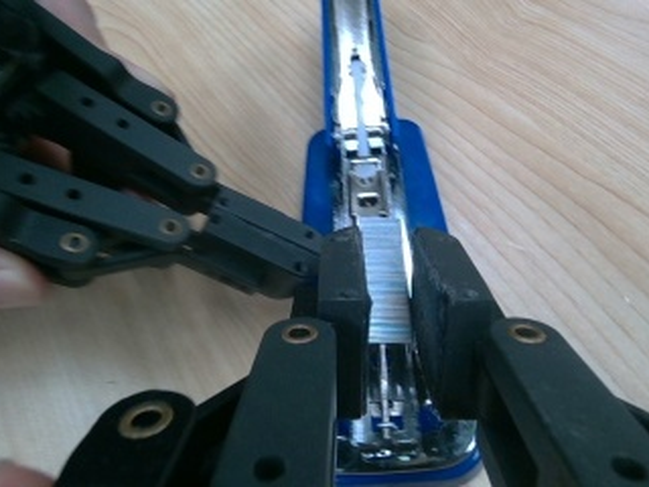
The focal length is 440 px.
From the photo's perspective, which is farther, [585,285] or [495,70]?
[495,70]

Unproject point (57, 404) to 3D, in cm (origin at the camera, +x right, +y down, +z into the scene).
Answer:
(-9.2, 5.6, 15.7)

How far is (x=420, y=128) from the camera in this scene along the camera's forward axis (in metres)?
0.178

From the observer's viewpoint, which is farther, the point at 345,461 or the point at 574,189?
the point at 574,189

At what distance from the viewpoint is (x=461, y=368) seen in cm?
7.4

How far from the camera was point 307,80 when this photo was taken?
0.219 m

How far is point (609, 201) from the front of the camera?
159 millimetres

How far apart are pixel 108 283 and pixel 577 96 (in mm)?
212

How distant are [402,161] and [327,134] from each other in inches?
1.27

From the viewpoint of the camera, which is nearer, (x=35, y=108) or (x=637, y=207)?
(x=35, y=108)

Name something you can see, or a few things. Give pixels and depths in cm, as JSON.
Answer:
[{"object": "magazine", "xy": [366, 191], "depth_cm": 13.5}]

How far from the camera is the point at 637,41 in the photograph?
0.647ft

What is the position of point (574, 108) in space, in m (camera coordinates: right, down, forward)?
(0.109, -0.058, 0.183)

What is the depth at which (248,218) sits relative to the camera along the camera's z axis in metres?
0.126

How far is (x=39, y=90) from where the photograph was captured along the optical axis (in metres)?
0.115

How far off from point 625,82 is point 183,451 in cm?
22.3

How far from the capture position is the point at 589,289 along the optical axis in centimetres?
14.4

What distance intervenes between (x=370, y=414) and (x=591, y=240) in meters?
0.104
